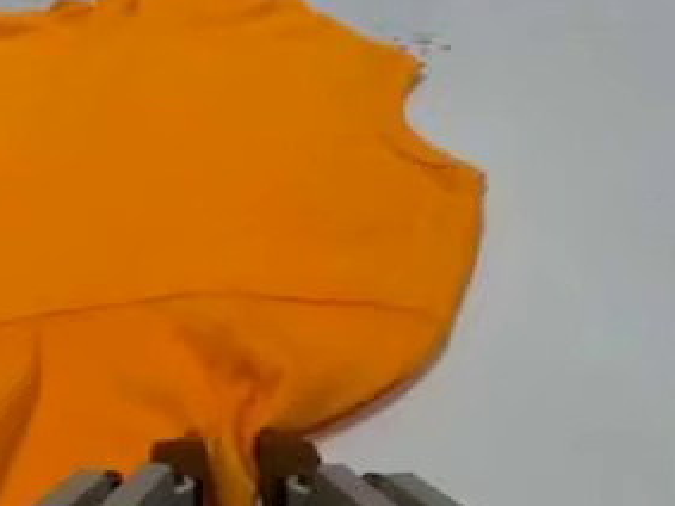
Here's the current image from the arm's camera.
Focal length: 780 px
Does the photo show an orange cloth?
yes
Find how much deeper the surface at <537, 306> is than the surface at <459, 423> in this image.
2.1 inches
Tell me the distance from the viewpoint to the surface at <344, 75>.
18.6 inches
